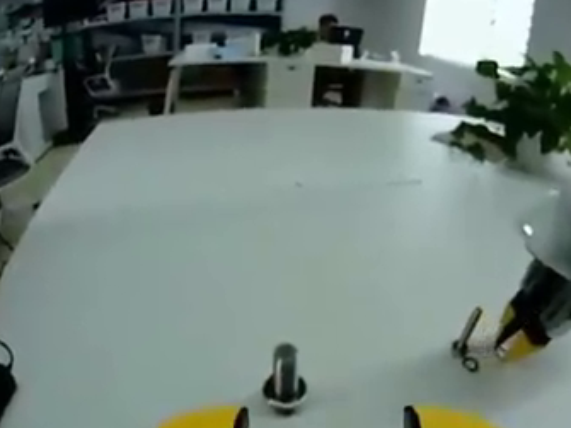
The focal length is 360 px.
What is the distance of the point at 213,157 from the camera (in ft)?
2.481

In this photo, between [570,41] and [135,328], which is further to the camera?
[570,41]

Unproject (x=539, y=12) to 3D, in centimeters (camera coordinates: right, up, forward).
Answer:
(197.0, 171.0, 204.4)

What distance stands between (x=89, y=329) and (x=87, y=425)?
11.7cm

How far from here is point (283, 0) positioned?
4718 mm

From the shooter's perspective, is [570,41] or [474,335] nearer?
[474,335]

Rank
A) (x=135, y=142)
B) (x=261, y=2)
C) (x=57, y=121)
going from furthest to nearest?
(x=261, y=2) > (x=57, y=121) > (x=135, y=142)

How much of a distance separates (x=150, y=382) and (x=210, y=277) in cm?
15.6

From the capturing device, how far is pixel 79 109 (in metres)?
3.876

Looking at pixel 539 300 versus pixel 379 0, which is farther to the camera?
pixel 379 0

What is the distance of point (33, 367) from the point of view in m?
0.278

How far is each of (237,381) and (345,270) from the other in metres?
0.201

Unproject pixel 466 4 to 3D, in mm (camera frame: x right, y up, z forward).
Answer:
(1829, 2295, 3020)

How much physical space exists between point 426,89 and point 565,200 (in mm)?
3397

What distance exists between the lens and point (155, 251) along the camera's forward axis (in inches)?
18.01

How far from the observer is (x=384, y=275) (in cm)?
43.1

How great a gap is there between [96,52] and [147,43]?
0.773 metres

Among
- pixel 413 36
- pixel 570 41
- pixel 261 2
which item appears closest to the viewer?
pixel 570 41

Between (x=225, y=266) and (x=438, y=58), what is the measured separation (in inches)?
161.46

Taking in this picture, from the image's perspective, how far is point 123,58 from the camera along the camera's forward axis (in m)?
4.518

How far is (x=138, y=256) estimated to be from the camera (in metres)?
0.448

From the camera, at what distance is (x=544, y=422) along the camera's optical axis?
23.3 centimetres

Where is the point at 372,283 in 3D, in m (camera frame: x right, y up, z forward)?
(0.103, -0.083, 0.415)
